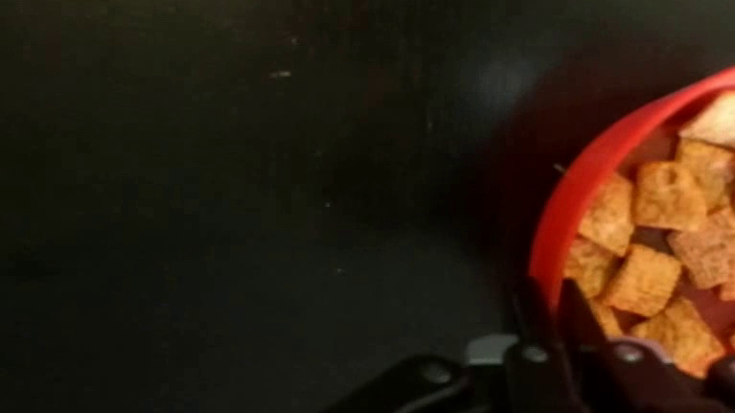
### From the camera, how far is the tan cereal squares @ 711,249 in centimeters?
17.9 centimetres

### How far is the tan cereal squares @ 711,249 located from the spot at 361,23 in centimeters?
10.9 centimetres

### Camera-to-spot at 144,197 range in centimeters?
19.7 centimetres

